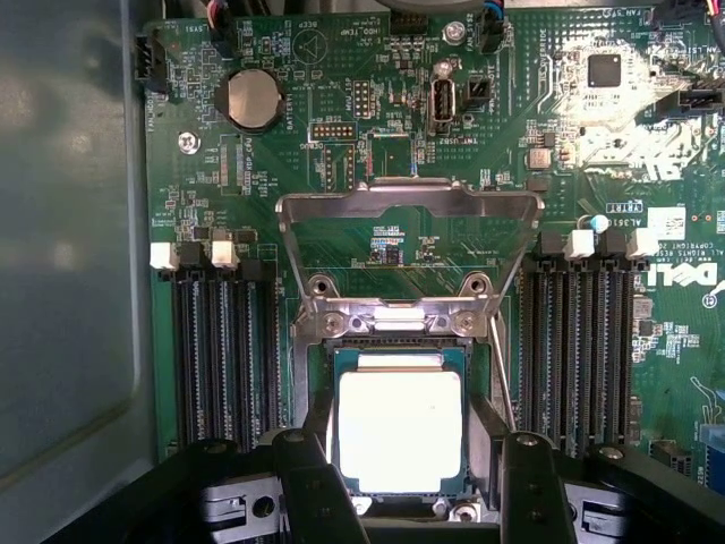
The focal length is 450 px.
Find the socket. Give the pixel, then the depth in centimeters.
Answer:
[320, 380], 16.1 centimeters

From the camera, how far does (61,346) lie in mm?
121

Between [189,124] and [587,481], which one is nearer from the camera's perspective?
[587,481]

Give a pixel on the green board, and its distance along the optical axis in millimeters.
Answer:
(374, 68), 155 millimeters

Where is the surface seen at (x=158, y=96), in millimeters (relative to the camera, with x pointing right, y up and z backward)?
(-73, 65, -158)

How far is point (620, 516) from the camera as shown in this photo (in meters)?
0.092

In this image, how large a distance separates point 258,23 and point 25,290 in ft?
0.374

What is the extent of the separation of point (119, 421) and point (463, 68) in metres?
0.167

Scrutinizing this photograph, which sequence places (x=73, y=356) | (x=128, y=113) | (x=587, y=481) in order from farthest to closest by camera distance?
(x=128, y=113) → (x=73, y=356) → (x=587, y=481)

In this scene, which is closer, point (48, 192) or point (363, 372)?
point (48, 192)

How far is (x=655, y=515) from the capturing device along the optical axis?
85 mm

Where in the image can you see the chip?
(399, 428)

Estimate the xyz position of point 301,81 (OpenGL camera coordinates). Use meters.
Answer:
(-0.021, 0.069, -0.156)

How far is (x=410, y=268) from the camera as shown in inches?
6.25

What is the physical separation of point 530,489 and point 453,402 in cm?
5.6

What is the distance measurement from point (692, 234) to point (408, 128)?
0.106 metres

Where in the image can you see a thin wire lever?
[502, 376]

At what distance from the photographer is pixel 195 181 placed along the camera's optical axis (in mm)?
160

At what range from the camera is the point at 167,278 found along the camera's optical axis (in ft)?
0.485

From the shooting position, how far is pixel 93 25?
134 mm

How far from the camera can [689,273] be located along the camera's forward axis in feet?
0.509
